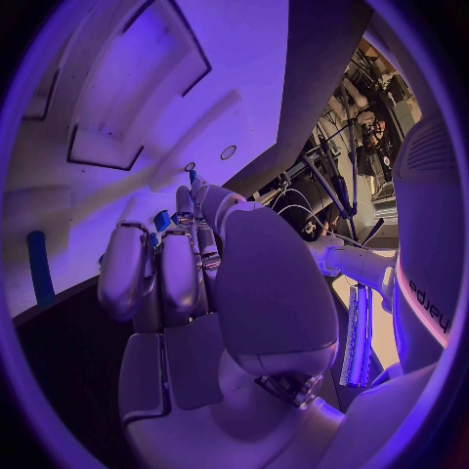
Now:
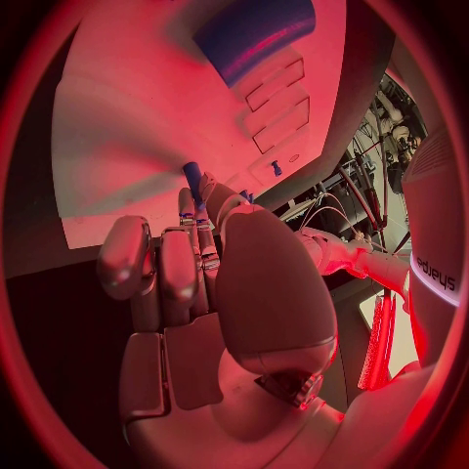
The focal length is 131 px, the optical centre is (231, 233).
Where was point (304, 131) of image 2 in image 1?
[235, 105]
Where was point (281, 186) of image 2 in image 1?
[229, 187]
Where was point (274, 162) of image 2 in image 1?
[192, 166]
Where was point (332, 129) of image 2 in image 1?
[291, 104]
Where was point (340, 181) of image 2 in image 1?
[304, 169]
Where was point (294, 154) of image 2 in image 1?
[229, 146]
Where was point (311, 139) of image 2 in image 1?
[255, 119]
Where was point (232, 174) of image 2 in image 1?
[126, 201]
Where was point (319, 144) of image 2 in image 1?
[273, 127]
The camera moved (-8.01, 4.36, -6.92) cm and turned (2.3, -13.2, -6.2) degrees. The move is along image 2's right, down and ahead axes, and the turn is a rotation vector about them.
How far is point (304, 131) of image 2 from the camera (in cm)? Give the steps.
In image 1: (235, 105)
Lens distortion: too large to triangulate
Estimated depth ≈ 16.4 cm
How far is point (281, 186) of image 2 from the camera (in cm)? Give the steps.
In image 1: (229, 187)
Lens distortion: too large to triangulate
Estimated depth ≈ 38.6 cm
